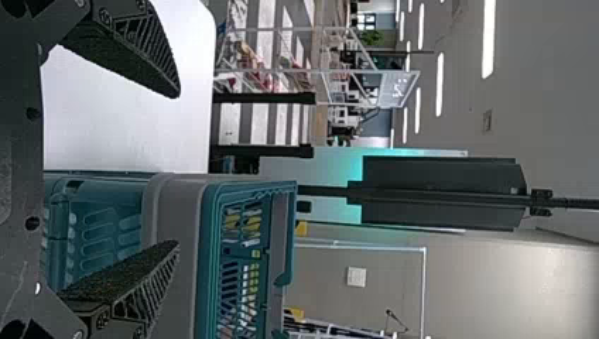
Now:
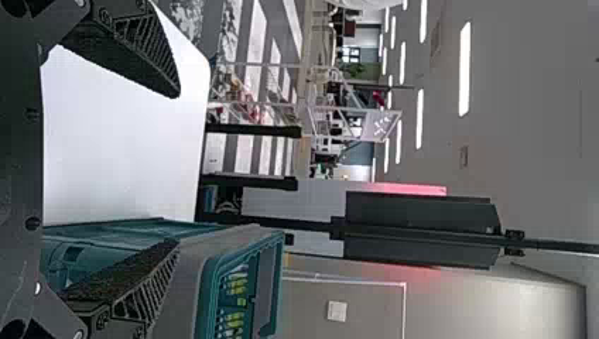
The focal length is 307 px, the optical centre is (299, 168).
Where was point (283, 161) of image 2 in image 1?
[299, 133]
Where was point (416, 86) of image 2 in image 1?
[435, 50]
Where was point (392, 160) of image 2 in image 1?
[410, 129]
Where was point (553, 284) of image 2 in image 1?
[579, 246]
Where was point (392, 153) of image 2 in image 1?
[410, 122]
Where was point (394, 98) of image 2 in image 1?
[413, 63]
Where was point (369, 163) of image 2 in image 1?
[387, 134]
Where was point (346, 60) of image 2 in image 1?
[361, 27]
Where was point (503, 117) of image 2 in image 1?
[531, 76]
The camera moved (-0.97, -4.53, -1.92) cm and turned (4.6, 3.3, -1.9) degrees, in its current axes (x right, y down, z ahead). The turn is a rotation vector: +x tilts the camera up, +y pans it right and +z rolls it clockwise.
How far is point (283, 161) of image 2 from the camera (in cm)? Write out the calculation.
Match in image 1: (299, 133)
Lens distortion: small
With the camera's turn undone = (299, 133) rotated by (-4.6, -3.3, 1.9) degrees = (282, 157)
Disparity in y = 157 - 161 = -4 px, too small to triangulate
Estimated depth: about 507.8 cm
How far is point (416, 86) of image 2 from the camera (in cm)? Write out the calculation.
Match in image 1: (435, 50)
Lens distortion: small
With the camera's turn undone = (435, 50) rotated by (-4.6, -3.3, 1.9) degrees = (414, 84)
Disparity in x = 414 - 416 = -2 px, too small to triangulate
Estimated depth: about 585.4 cm
